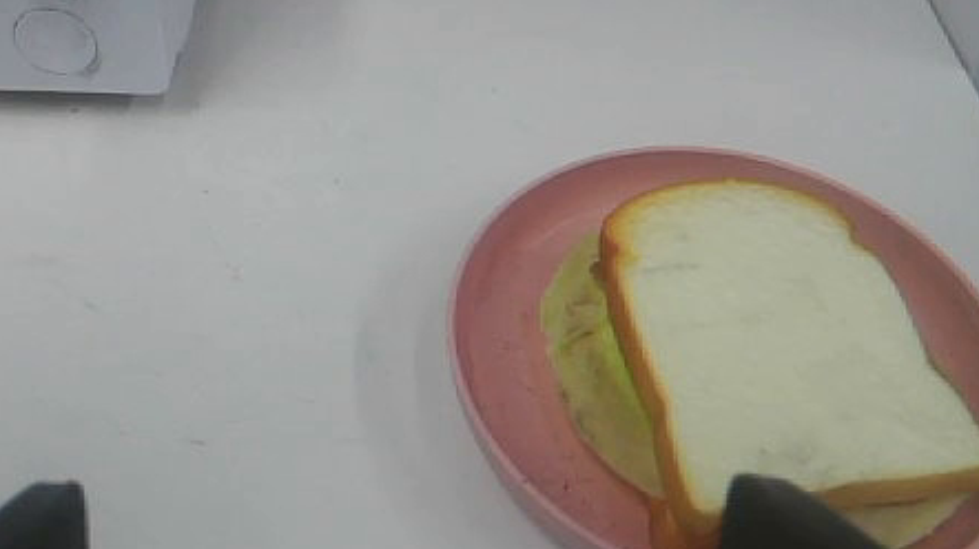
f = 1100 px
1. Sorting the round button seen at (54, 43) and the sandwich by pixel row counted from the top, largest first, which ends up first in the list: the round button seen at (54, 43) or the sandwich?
the sandwich
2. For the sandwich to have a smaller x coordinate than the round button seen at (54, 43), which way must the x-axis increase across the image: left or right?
left
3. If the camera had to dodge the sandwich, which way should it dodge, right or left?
left
